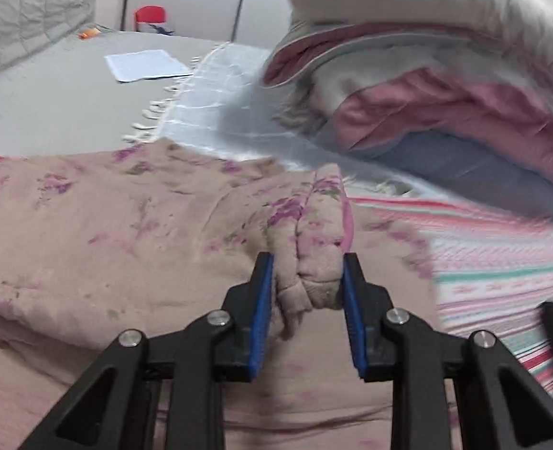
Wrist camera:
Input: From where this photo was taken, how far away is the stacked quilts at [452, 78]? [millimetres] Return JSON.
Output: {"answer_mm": 373}
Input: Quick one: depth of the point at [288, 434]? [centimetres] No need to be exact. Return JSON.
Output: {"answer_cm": 18}
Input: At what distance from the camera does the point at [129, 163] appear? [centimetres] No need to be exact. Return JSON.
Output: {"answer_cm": 33}
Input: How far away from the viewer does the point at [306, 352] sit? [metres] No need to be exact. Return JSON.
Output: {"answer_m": 0.20}
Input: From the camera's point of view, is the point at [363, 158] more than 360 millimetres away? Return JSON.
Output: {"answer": true}
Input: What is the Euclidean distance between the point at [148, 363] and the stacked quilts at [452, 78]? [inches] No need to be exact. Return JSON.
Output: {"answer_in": 20}
